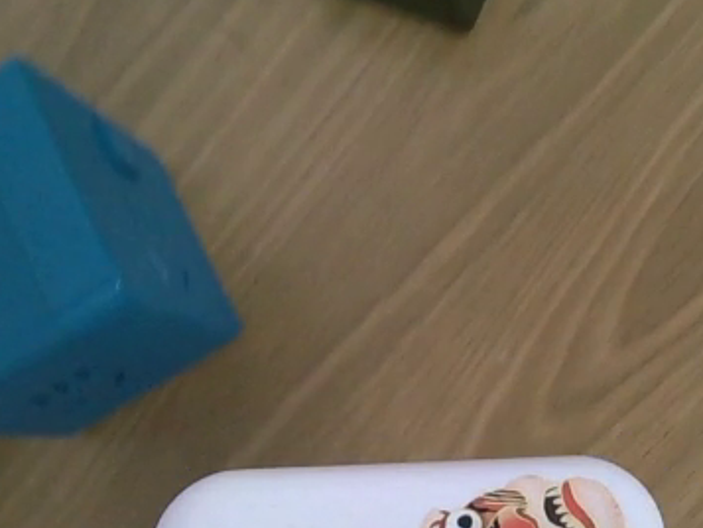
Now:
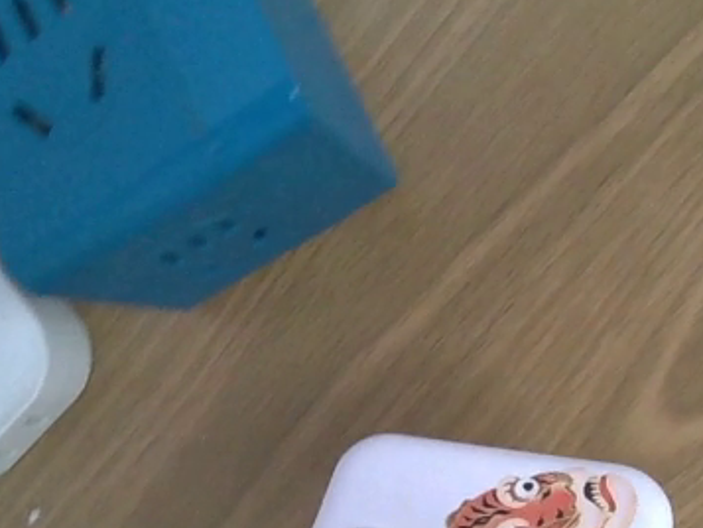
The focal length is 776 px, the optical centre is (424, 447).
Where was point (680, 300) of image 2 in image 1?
[466, 424]
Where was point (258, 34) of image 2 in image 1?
[92, 242]
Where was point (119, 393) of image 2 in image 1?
[13, 505]
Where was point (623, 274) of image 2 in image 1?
[421, 404]
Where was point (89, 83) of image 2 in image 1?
out of view
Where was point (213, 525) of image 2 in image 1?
out of view
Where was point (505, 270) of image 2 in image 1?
[328, 402]
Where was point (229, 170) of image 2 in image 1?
[73, 338]
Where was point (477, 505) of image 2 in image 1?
moved
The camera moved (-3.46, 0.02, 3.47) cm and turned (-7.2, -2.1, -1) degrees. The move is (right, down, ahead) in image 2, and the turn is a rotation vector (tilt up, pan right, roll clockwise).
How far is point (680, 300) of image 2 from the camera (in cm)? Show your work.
Match in image 1: (466, 424)
Lens distortion: small
With the camera's turn undone = (466, 424) rotated by (7.2, 2.1, 1) degrees = (497, 326)
Disparity in x = 497 − 680 = -183 px
Pixels from centre = 497 − 424 = 73 px
Depth = (focal length × move right − pixels from centre × move ahead) / disparity = (776 × (-3.46) − 73 × 3.47) / (-183) = (-2684.96 − 253.31) / (-183) = -2938.27 / (-183) = 16.1 cm
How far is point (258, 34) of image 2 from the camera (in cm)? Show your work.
Match in image 1: (92, 242)
Lens distortion: small
With the camera's turn undone = (92, 242) rotated by (7.2, 2.1, 1) degrees = (116, 132)
Disparity in x = 116 − 258 = -142 px
Pixels from centre = 116 − 424 = -308 px
Depth = (focal length × move right − pixels from centre × move ahead) / disparity = (776 × (-3.46) − (-308) × 3.47) / (-142) = (-2684.96 − (-1068.76)) / (-142) = -1616.2 / (-142) = 11.4 cm
